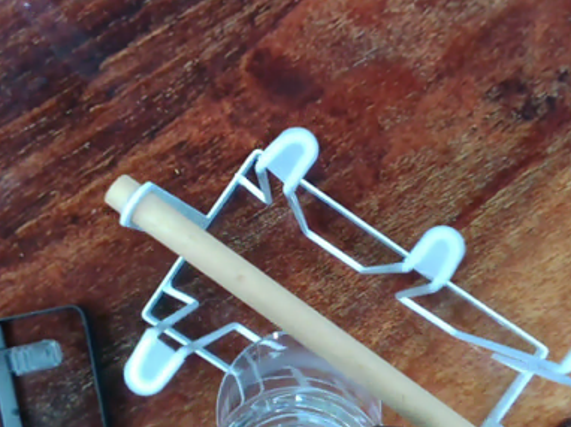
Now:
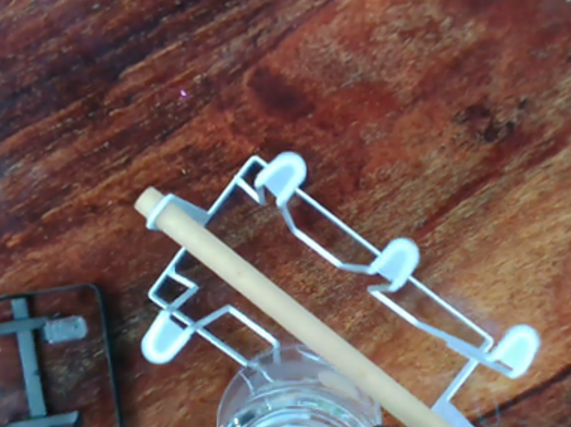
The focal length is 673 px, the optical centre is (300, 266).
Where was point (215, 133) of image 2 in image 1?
[212, 126]
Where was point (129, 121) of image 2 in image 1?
[112, 118]
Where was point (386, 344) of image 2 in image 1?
[420, 359]
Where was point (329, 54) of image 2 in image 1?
[338, 30]
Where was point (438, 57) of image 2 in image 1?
[463, 28]
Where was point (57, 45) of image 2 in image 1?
[28, 36]
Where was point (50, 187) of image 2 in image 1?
[23, 197]
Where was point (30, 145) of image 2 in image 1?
[0, 150]
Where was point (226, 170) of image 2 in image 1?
[225, 168]
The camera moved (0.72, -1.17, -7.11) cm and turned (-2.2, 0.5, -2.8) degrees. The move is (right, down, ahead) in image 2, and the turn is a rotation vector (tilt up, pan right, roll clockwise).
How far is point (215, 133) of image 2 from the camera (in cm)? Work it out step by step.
Match in image 1: (212, 126)
Lens distortion: small
With the camera's turn undone = (212, 126) rotated by (2.2, -0.5, 2.8) degrees = (213, 94)
Disparity in y = 94 - 133 = -39 px
Pixels from centre = 94 - 266 = -172 px
Depth = (focal length × move down - pixels from centre × move ahead) / disparity = (673 × (-1.17) - (-172) × (-7.11)) / (-39) = (-787.41 - 1222.92) / (-39) = -2010.33 / (-39) = 51.5 cm
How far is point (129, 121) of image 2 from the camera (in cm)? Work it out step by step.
Match in image 1: (112, 118)
Lens distortion: small
With the camera's turn undone = (112, 118) rotated by (2.2, -0.5, 2.8) degrees = (112, 81)
Disparity in y = 81 - 121 = -40 px
Pixels from centre = 81 - 266 = -185 px
Depth = (focal length × move down - pixels from centre × move ahead) / disparity = (673 × (-1.17) - (-185) × (-7.11)) / (-40) = (-787.41 - 1315.35) / (-40) = -2102.76 / (-40) = 52.6 cm
